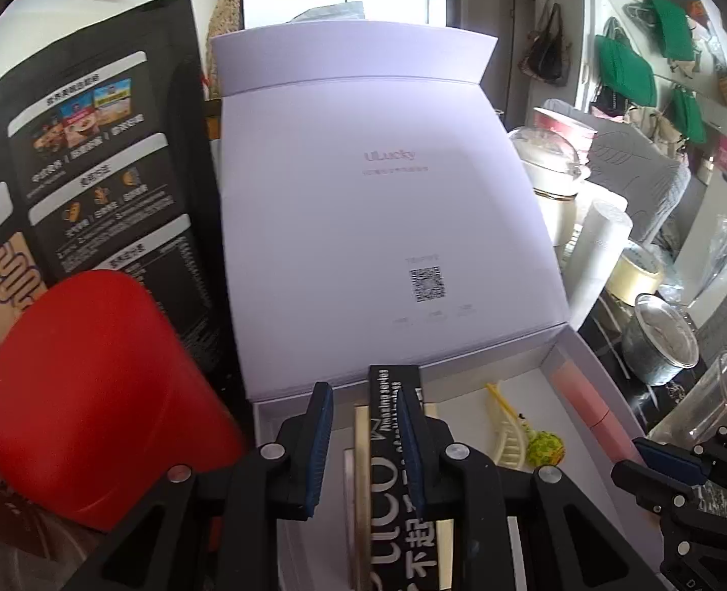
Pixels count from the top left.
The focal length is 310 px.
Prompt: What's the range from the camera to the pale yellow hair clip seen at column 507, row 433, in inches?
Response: 6.8 inches.

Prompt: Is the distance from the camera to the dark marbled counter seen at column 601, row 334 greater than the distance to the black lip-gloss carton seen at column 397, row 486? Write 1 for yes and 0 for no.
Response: 1

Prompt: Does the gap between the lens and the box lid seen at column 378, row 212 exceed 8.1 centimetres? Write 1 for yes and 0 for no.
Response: 1

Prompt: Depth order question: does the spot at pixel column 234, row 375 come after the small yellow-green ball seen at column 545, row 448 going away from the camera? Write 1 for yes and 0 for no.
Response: 1

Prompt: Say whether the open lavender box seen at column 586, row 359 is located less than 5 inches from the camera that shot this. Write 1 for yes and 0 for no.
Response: 0

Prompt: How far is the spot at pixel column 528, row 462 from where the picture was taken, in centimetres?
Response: 16.4 centimetres.

